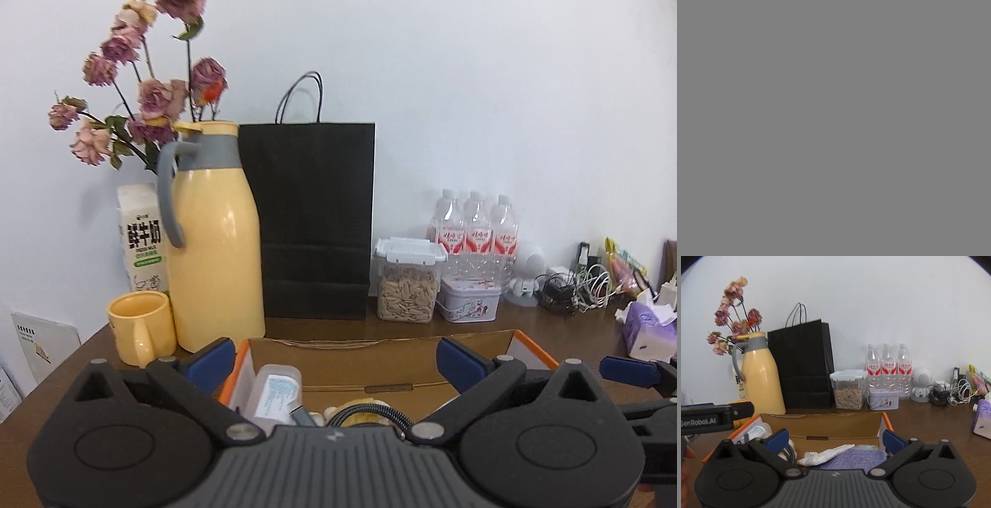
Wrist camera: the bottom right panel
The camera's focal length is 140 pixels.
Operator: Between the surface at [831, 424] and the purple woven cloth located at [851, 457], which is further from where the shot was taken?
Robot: The surface at [831, 424] sits farther back.
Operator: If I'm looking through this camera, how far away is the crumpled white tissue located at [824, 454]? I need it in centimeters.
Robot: It's 23.4 cm away.
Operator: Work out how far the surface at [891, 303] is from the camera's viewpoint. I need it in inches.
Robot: The depth is 18.8 in.
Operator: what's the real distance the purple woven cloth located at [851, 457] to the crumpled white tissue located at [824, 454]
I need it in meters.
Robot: About 0.054 m.
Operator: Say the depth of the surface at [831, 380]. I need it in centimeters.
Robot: It's 50.0 cm away.
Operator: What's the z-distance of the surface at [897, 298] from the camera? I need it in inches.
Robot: Roughly 18.2 in from the viewpoint.
